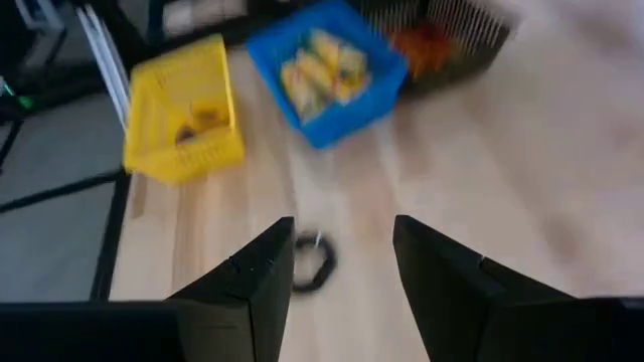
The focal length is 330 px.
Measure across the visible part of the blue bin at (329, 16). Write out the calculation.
True span ≈ 11.8 cm
Edges: (275, 100), (383, 39)
Span in pixels = √((383 − 275)² + (100 − 39)²) = 124 px
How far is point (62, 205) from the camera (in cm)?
158.3
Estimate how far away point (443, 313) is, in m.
0.074
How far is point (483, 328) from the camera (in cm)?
6.0
